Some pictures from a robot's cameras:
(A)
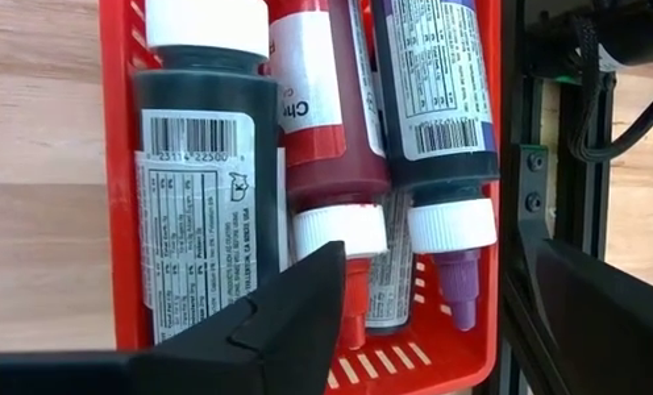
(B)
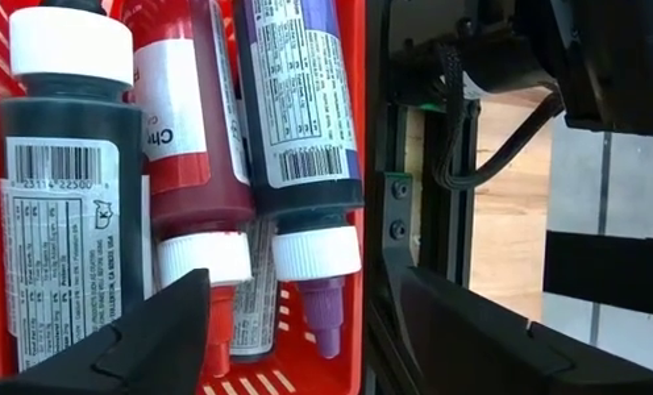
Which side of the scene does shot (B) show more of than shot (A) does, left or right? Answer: right
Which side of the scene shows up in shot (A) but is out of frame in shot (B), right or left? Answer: left
